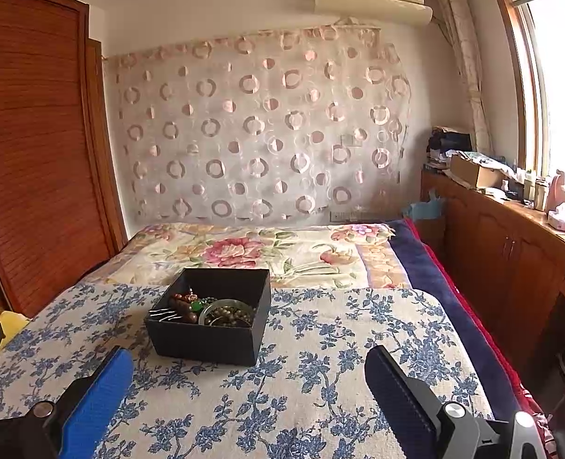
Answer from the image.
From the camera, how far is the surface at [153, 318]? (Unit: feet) 1.0 feet
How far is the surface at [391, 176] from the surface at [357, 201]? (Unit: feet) 1.1 feet
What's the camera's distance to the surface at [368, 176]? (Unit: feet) 6.9 feet
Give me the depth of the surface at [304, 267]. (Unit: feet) 3.7 feet
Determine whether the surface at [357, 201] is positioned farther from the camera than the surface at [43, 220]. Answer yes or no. yes
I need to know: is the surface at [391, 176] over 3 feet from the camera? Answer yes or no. yes
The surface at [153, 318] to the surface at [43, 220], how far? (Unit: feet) 3.2 feet
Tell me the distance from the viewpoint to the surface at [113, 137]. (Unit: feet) 6.7 feet
